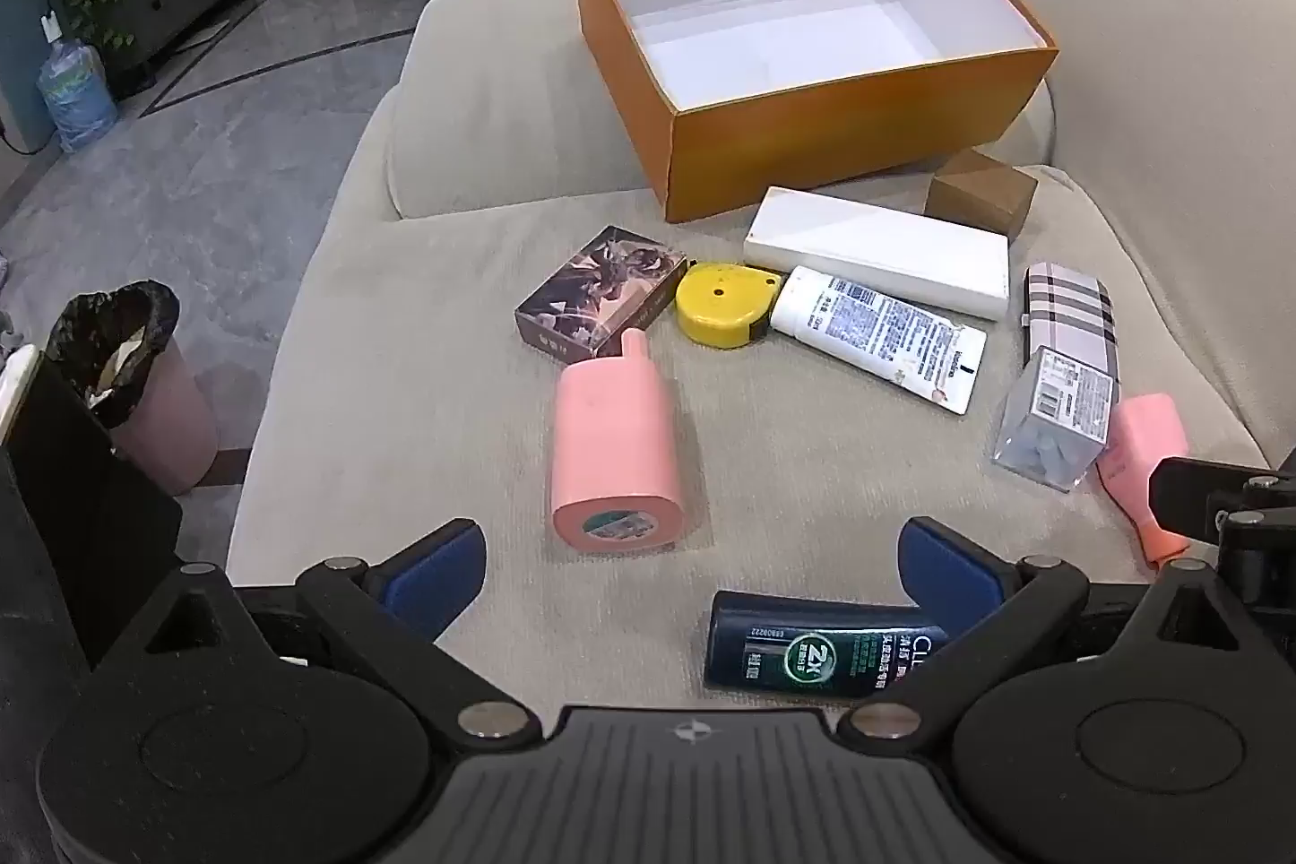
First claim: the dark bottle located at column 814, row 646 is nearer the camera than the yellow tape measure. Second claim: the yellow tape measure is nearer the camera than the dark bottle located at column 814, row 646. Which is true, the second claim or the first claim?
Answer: the first claim
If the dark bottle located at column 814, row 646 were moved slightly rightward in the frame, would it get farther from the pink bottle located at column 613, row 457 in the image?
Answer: yes
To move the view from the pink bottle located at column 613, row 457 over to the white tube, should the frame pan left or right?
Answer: right
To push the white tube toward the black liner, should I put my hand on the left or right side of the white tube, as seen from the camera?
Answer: right
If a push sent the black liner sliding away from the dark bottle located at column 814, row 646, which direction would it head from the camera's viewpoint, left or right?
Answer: left
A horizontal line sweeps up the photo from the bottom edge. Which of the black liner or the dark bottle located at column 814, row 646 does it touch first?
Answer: the dark bottle
